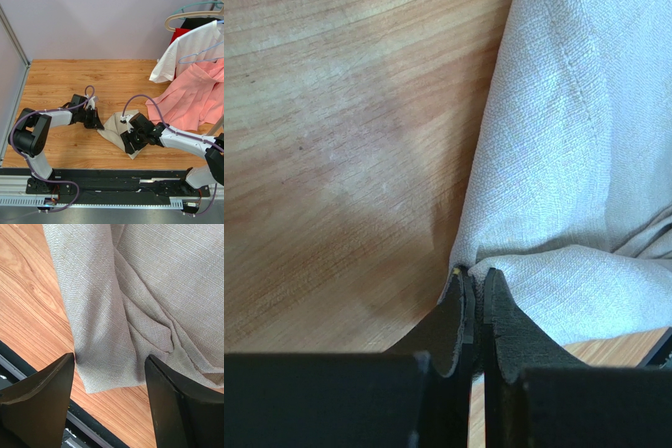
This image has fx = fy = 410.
jaw tip to the cloth near [602, 140] distance (centimeters)	8
